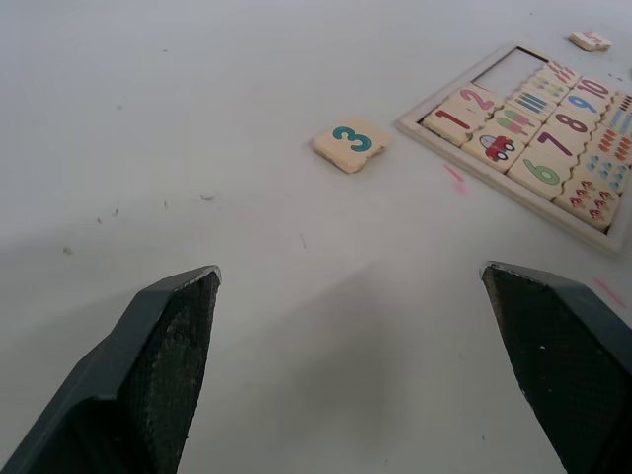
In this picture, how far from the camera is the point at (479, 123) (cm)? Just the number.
22.6
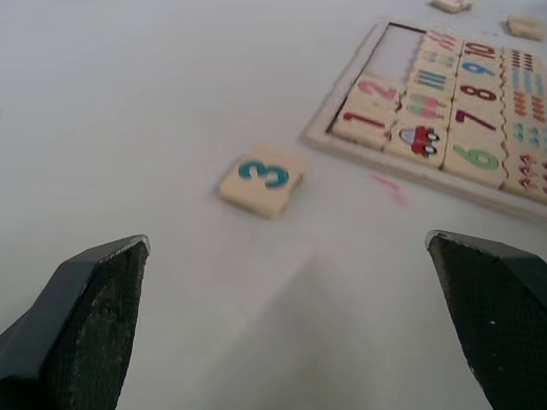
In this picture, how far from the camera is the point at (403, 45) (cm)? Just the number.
30.1
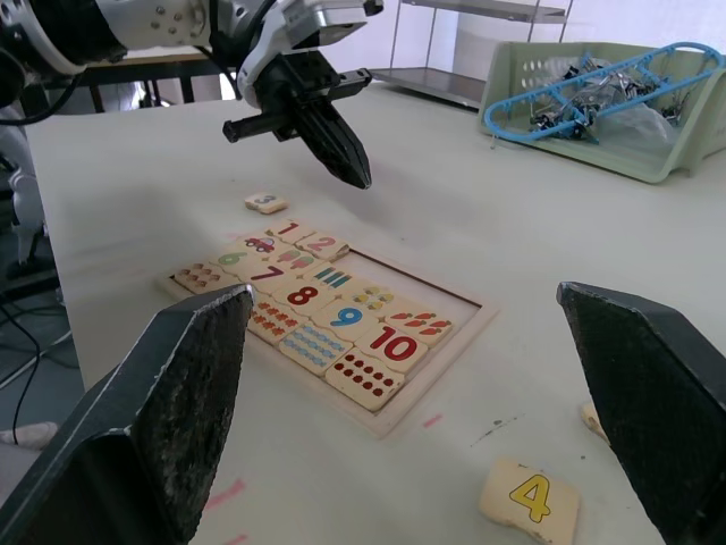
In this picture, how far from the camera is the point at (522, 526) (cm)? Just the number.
16.8
